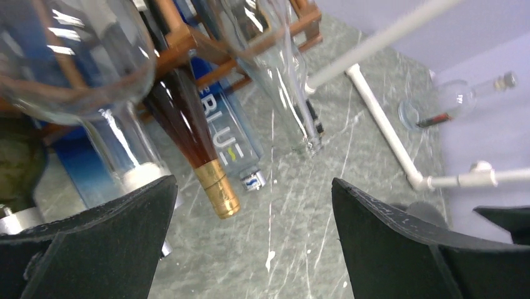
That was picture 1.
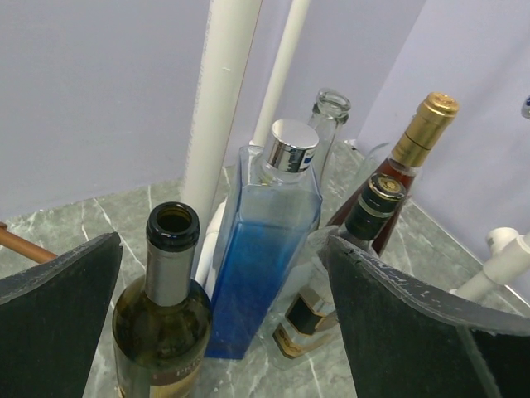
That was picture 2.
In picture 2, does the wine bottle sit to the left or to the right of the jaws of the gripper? Left.
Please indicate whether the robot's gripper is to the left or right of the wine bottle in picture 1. Right.
